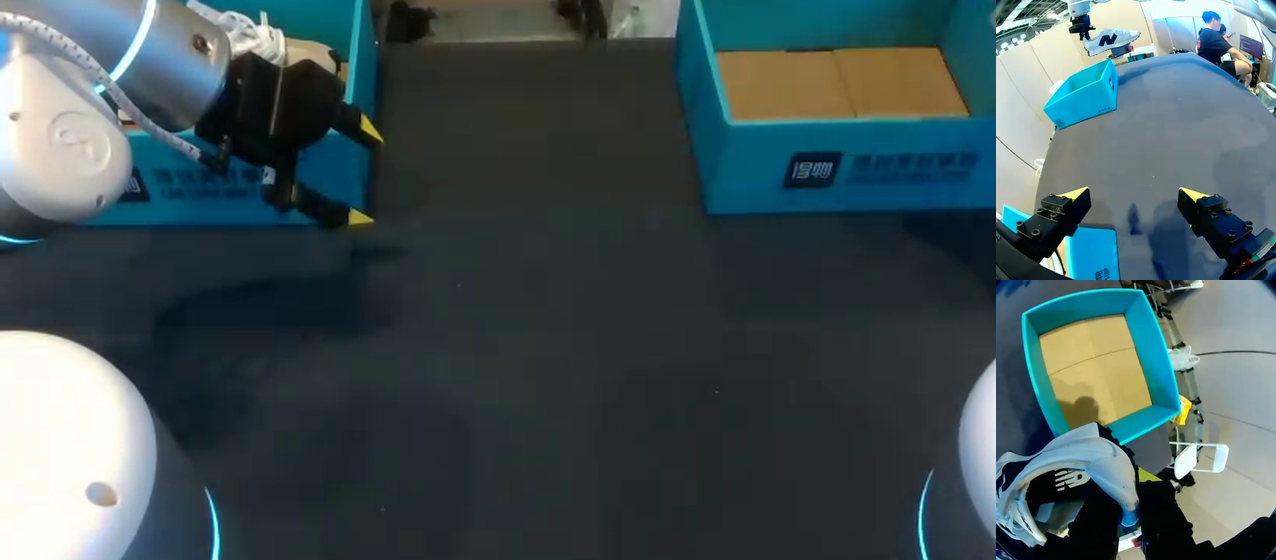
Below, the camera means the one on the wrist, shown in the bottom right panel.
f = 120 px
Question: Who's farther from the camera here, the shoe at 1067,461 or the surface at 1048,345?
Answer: The surface at 1048,345.

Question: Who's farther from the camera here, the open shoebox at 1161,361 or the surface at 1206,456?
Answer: The surface at 1206,456.

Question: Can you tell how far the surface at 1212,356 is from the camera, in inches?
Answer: 40.3 in.

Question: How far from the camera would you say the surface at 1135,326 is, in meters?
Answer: 0.296 m.

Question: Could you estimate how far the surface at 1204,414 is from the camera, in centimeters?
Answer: 164.8 cm.

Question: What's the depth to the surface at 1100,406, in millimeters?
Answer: 357 mm.

